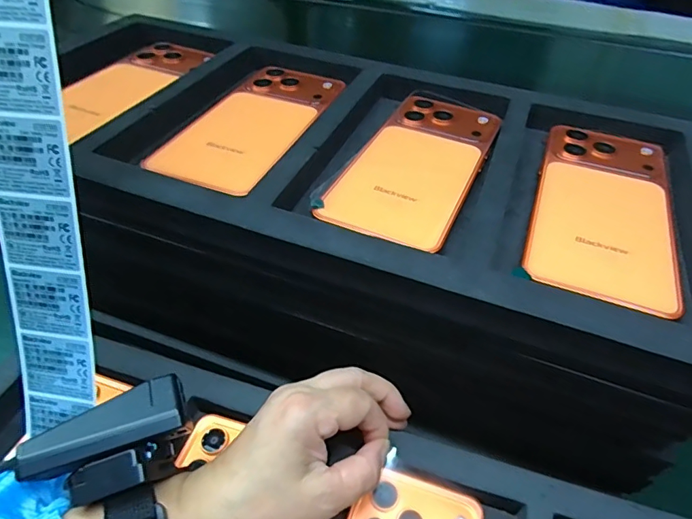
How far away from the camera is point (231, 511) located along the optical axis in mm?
208

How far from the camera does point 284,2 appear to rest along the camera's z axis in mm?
1173

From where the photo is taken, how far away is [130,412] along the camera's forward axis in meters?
0.217

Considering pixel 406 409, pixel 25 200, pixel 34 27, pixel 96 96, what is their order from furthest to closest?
1. pixel 96 96
2. pixel 406 409
3. pixel 25 200
4. pixel 34 27

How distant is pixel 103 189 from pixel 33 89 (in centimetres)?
5.8

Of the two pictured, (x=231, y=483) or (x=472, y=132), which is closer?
(x=231, y=483)

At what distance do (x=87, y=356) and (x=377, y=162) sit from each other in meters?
0.199

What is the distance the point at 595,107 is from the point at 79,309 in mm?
366

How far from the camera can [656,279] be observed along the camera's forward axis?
0.711 ft

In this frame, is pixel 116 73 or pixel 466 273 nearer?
pixel 466 273

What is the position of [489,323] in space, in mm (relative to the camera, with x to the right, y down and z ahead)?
(67, 29, 204)

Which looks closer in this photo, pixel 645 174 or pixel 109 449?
pixel 109 449

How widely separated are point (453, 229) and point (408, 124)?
0.113 metres

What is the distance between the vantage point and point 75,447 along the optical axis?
20.7 cm

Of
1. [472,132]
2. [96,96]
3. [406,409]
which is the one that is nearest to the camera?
[406,409]

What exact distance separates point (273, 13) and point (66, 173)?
44.87 inches

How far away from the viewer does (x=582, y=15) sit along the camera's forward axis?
1.538 meters

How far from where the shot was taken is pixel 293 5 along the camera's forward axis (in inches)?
46.34

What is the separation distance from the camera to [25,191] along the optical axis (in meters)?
0.224

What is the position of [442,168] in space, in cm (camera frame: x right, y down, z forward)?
(6.2, -5.8, 28.4)

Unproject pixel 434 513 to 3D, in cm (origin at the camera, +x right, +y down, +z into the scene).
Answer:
(5.2, 14.7, 25.8)

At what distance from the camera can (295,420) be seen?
22.1 cm

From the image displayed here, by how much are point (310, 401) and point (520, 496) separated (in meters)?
0.139
